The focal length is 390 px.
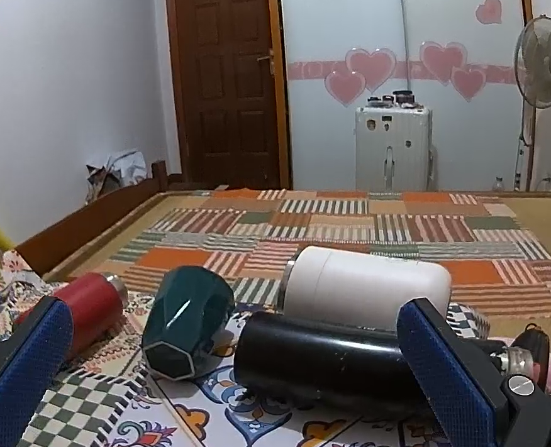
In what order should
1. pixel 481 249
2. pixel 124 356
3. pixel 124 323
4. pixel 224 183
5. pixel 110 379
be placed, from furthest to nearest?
pixel 224 183, pixel 481 249, pixel 124 323, pixel 124 356, pixel 110 379

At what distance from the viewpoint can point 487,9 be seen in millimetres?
1700

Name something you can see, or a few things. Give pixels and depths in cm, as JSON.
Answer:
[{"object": "white cup", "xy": [364, 288], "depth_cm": 29.0}, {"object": "dark teal cup", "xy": [188, 322], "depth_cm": 29.0}, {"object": "striped patchwork mat", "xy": [339, 225], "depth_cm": 110.3}, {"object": "patterned cloth", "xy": [182, 439], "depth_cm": 23.4}, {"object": "red cup", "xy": [90, 310], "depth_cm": 31.6}, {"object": "black cup", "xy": [326, 360], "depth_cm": 23.9}]

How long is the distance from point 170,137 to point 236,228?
2033 millimetres

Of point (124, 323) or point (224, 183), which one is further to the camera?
point (224, 183)

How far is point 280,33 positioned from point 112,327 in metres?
1.960

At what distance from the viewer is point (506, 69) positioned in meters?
1.802

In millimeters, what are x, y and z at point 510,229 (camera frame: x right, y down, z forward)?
(686, 28, 984)

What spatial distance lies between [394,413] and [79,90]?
2.075 m

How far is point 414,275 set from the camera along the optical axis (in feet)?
0.929

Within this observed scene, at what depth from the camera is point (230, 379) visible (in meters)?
0.297

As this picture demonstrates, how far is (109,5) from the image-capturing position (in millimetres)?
1949

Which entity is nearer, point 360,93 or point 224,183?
point 360,93

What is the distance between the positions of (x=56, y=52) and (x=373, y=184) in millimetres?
1687

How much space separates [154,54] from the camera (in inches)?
102.03

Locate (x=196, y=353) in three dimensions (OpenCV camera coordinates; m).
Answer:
(-0.058, 0.100, 0.280)

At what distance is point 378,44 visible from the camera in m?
1.911

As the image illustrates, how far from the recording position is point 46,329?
9.0 cm
